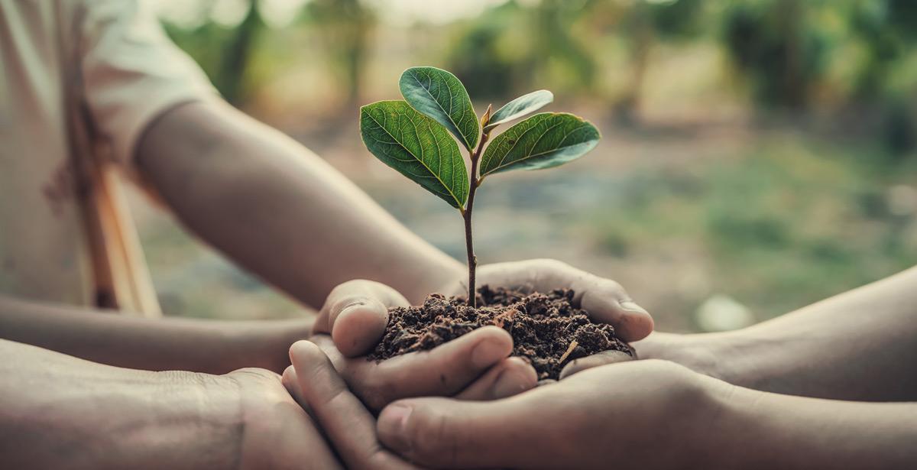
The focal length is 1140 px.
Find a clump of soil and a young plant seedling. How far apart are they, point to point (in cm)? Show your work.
Clump of soil: pixel (506, 311), depth ≈ 43.1 cm
Young plant seedling: pixel (457, 117), depth ≈ 42.7 cm
Difference in the image plane ≈ 7.6 cm
Depth difference = 43.1 − 42.7 = 0.4 cm
Straight-line distance = √(difference in the image plane² + depth difference²) = √(7.6² + 0.4²) = 7.6 cm
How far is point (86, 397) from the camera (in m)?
0.38
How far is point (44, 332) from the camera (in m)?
0.51
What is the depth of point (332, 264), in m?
0.56
